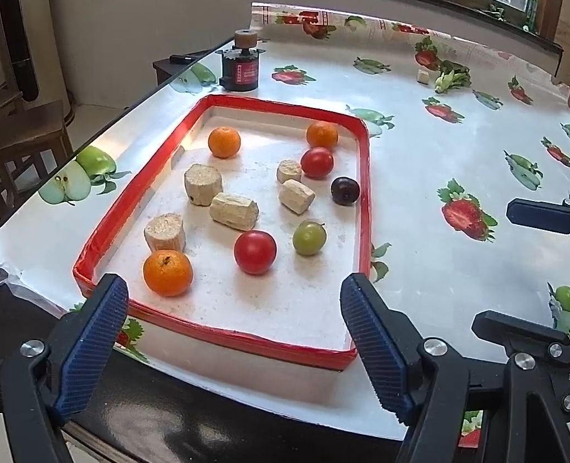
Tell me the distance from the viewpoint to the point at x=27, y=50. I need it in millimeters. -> 1225 millimeters.
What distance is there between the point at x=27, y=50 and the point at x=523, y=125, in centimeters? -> 208.3 centimeters.
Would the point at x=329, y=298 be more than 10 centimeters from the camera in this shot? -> Yes.
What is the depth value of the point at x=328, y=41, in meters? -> 0.673 meters.
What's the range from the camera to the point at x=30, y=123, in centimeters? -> 90.2 centimeters.
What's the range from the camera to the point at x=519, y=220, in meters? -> 0.196 meters.
